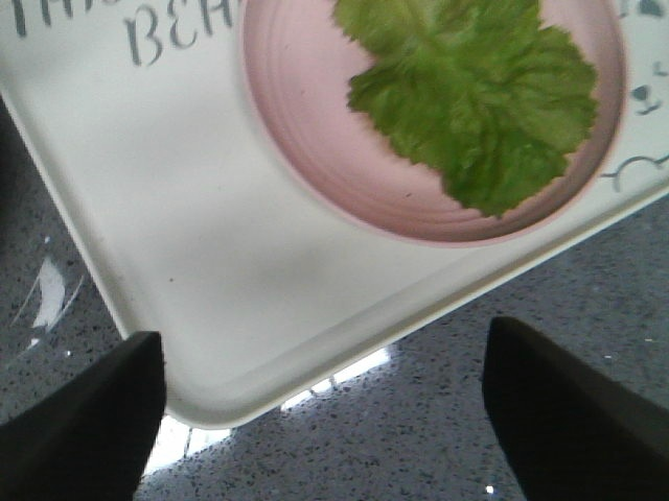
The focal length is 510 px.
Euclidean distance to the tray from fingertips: 0.15 m.
